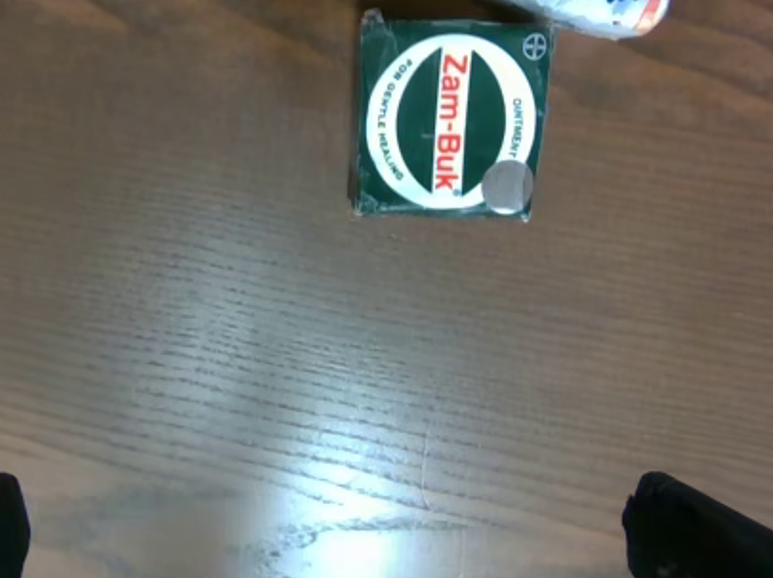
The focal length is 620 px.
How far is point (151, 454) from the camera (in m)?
0.267
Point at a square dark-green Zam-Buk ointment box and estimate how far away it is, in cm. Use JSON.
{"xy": [453, 100], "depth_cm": 20.0}
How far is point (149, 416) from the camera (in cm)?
26.2
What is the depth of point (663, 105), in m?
0.221
